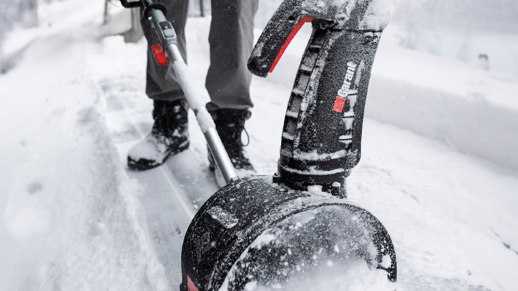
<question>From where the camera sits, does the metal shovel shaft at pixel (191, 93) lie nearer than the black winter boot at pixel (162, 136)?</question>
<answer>yes</answer>
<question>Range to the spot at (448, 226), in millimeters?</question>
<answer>about 1348mm</answer>
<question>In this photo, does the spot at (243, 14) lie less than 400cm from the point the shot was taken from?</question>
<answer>yes</answer>
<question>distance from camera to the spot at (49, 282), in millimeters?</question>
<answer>about 1116mm</answer>
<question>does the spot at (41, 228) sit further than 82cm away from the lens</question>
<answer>yes</answer>
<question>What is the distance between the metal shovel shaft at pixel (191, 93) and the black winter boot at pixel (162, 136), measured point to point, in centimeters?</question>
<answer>about 62.2cm</answer>
